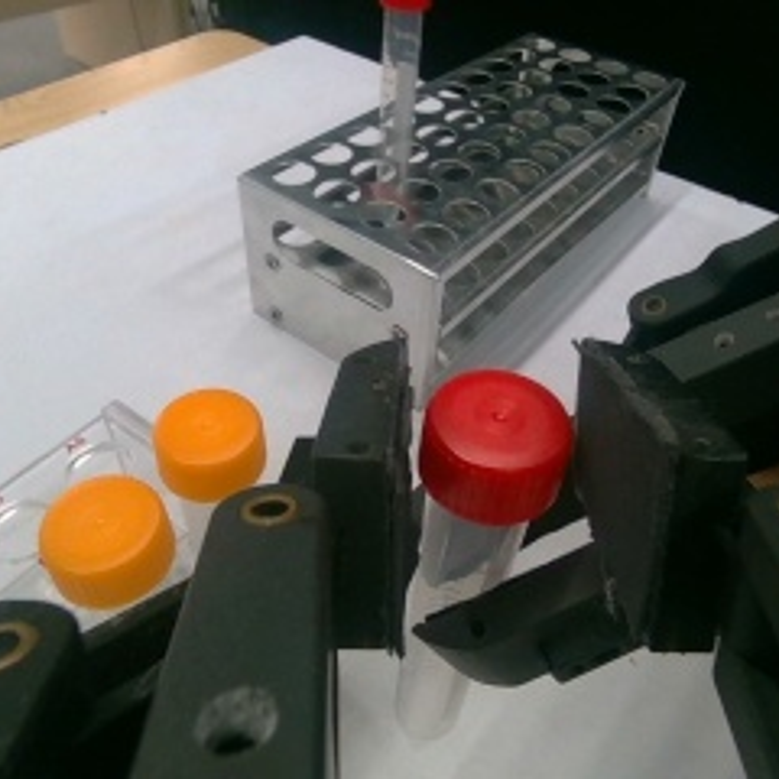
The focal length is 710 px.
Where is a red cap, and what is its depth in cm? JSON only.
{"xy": [494, 446], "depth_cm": 9.5}
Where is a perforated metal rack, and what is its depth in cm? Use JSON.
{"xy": [384, 261], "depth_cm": 26.6}
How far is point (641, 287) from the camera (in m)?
0.38
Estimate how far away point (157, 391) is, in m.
0.30
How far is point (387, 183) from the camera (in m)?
0.29
